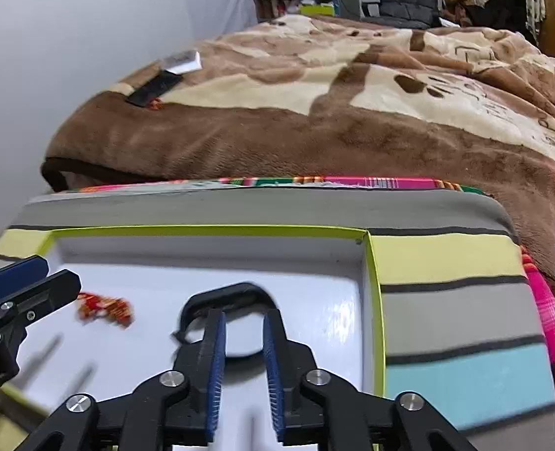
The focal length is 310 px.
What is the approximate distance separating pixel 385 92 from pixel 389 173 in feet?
0.908

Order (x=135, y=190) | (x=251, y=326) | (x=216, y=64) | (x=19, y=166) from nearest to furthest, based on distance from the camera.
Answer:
(x=251, y=326), (x=135, y=190), (x=216, y=64), (x=19, y=166)

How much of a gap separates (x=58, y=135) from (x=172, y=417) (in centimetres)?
85.1

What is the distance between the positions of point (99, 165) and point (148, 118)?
0.150 metres

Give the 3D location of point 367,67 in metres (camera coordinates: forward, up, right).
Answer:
(0.648, 0.381, 0.226)

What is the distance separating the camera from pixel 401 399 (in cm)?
6.8

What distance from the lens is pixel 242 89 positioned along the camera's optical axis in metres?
0.648

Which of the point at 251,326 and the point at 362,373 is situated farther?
the point at 251,326

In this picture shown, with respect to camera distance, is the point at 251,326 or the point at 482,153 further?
the point at 482,153

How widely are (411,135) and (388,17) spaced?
1.885m

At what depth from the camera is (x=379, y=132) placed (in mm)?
466

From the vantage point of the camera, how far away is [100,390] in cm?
15.6

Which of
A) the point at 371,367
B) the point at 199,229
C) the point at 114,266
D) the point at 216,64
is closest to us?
the point at 371,367

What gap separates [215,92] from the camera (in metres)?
0.656

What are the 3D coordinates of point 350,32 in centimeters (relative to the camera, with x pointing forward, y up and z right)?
(103.7, 78.1, 31.5)

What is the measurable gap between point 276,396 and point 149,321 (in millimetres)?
149

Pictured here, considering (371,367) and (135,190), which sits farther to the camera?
(135,190)

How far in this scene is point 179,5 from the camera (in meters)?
1.459

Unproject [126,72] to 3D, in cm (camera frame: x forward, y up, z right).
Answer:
(136.4, 85.2, -79.0)

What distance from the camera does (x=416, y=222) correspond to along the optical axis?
0.237 meters

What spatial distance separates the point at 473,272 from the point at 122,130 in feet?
2.184

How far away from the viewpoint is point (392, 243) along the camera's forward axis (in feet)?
0.742

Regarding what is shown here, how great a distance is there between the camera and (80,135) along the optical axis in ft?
1.960
